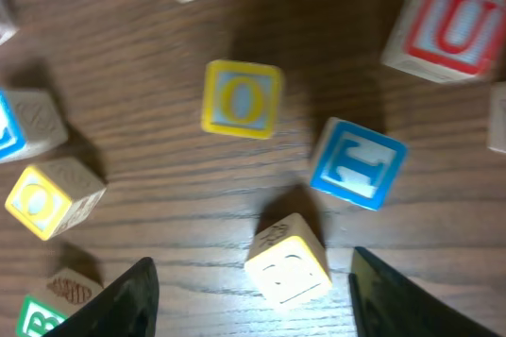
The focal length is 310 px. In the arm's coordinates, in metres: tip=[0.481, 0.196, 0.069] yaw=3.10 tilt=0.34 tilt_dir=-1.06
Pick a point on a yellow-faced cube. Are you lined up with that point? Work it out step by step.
Yellow-faced cube: at (285, 263)
Going straight down, the gripper lands at: (271, 213)
Offset right in the image ≈ 0.010 m
Offset up in the image ≈ -0.014 m
Image right, in the arm's axes = (cos(yaw), sin(yaw)) = (cos(3.10), sin(3.10)) = (-0.999, 0.042)
Image up, in the arm's axes = (-sin(yaw), cos(yaw)) = (-0.042, -0.999)
Move = offset right × image right + offset up × image up = 0.010 × (-0.999, 0.042) + (-0.014) × (-0.042, -0.999) = (-0.009, 0.014) m
New position = tip + move = (0.481, 0.196) + (-0.009, 0.014) = (0.472, 0.210) m
Length of the move = √((-0.009)² + 0.014²) = 0.017 m
Lined up (within 0.02 m)? 0.017 < 0.02, so yes
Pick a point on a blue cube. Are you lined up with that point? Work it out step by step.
Blue cube: at (359, 156)
Going straight down, the gripper lands at: (271, 213)
Offset right in the image ≈ 0.039 m
Offset up in the image ≈ 0.036 m
Image right, in the arm's axes = (cos(yaw), sin(yaw)) = (cos(3.10), sin(3.10)) = (-0.999, 0.042)
Image up, in the arm's axes = (-sin(yaw), cos(yaw)) = (-0.042, -0.999)
Move = offset right × image right + offset up × image up = 0.039 × (-0.999, 0.042) + 0.036 × (-0.042, -0.999) = (-0.040, -0.034) m
New position = tip + move = (0.481, 0.196) + (-0.040, -0.034) = (0.441, 0.162) m
Length of the move = √((-0.040)² + (-0.034)²) = 0.052 m
Lined up (within 0.02 m)? 0.052 ≥ 0.02, so no
